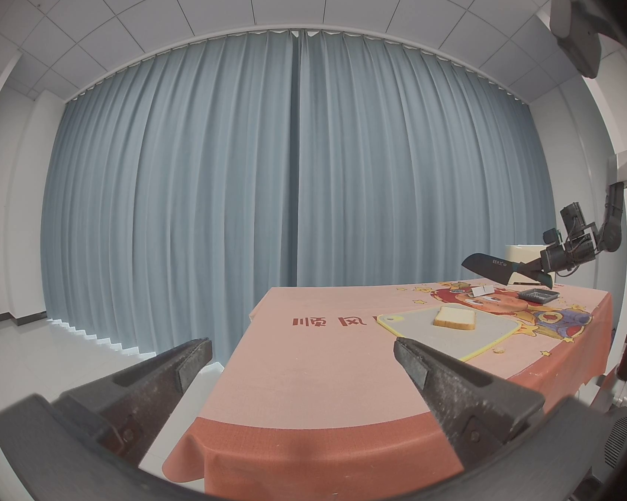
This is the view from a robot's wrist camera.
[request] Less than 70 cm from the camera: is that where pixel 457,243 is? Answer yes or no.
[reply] no
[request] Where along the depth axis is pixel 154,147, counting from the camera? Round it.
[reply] about 104 cm
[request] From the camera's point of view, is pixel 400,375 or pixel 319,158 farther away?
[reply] pixel 319,158
